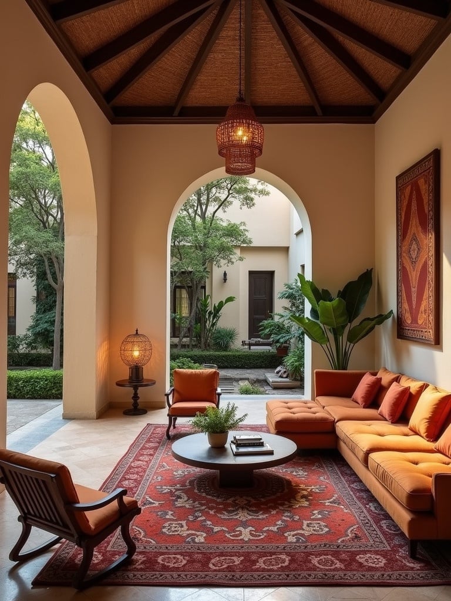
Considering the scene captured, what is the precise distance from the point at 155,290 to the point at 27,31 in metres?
3.98

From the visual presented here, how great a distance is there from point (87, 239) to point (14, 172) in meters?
4.22

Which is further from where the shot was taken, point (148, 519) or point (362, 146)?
point (362, 146)

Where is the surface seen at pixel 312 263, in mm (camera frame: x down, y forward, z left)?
(-569, 7559, -1343)

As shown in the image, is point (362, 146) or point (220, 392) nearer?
point (220, 392)

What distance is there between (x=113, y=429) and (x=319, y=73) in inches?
219

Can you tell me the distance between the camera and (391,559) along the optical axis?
3133 mm

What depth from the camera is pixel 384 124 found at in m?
7.08

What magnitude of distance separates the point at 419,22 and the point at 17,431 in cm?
669

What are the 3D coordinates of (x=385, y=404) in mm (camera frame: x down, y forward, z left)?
(1079, 5078, -1666)

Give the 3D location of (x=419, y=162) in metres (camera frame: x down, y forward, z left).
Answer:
(-1.57, 5.57, -2.22)

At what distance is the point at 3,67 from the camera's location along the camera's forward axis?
163 inches

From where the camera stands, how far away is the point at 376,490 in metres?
3.76

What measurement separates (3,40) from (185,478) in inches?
166

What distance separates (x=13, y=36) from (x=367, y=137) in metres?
5.25

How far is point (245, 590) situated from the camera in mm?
2777

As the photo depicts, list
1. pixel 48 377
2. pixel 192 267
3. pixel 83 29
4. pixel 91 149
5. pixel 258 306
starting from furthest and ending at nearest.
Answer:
pixel 258 306 → pixel 192 267 → pixel 48 377 → pixel 91 149 → pixel 83 29

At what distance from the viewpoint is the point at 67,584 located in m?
2.81

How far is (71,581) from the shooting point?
112 inches

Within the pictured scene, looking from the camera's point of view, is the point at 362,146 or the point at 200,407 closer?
the point at 200,407

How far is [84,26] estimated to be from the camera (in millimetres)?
5363

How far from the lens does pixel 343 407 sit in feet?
18.2

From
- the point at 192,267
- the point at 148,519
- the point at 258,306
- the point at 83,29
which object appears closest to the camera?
the point at 148,519
